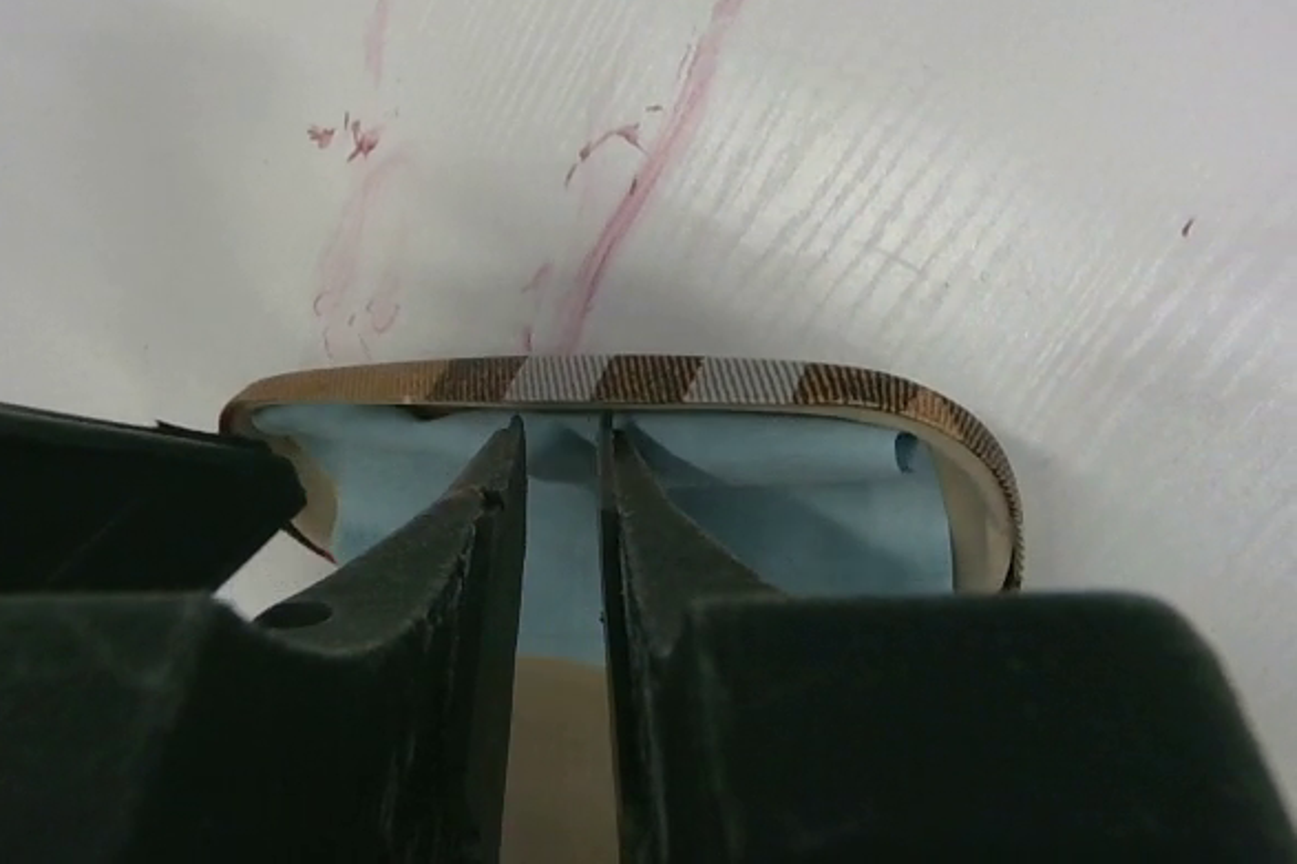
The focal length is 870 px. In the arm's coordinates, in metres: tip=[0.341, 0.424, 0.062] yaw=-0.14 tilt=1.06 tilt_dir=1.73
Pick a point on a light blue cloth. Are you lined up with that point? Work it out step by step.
Light blue cloth: at (827, 504)
Where the gripper would land if lowered straight down: (574, 452)
Offset right in the image ≈ 0.041 m
Offset up in the image ≈ -0.009 m
Image right, in the arm's axes = (cos(yaw), sin(yaw)) = (cos(-0.14), sin(-0.14)) = (0.990, -0.140)
Image up, in the arm's axes = (-sin(yaw), cos(yaw)) = (0.140, 0.990)
Move = offset right × image right + offset up × image up = 0.041 × (0.990, -0.140) + (-0.009) × (0.140, 0.990) = (0.039, -0.015) m
New position = tip + move = (0.341, 0.424) + (0.039, -0.015) = (0.380, 0.409) m
Distance to move = √(0.039² + (-0.015)²) = 0.042 m
Lined up (within 0.02 m)? 0.042 ≥ 0.02, so no
